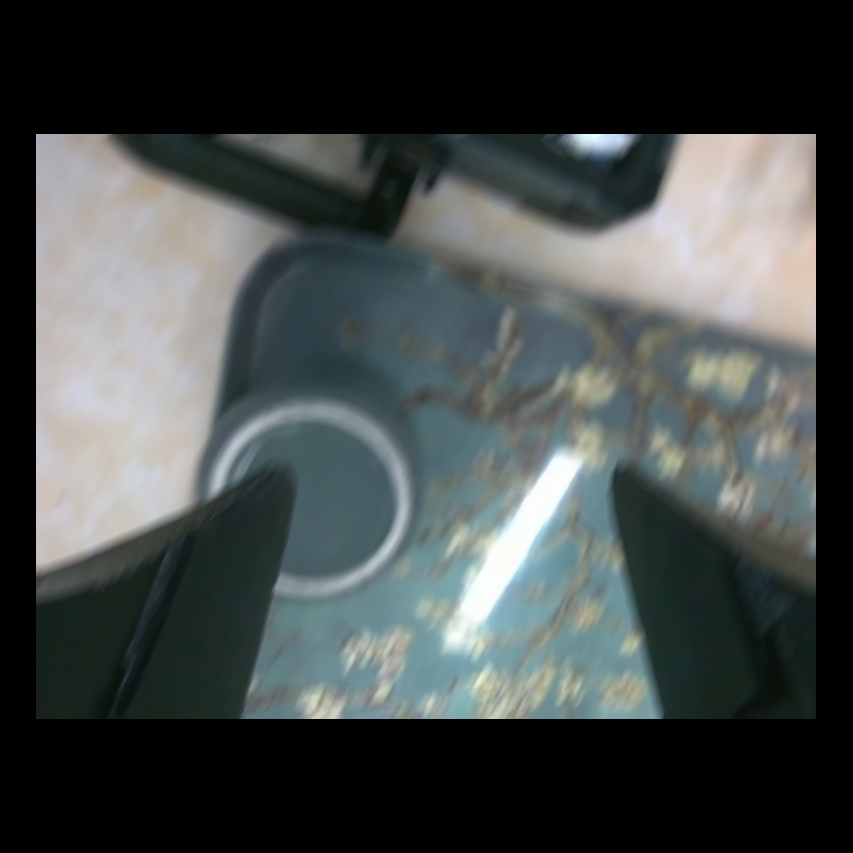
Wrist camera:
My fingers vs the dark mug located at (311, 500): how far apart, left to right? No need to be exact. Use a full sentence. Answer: The off-center distance of the dark mug located at (311, 500) from the gripper centerline is 5 cm left.
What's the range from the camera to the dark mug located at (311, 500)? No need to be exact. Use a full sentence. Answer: The dark mug located at (311, 500) appears at a camera distance of 20 cm.
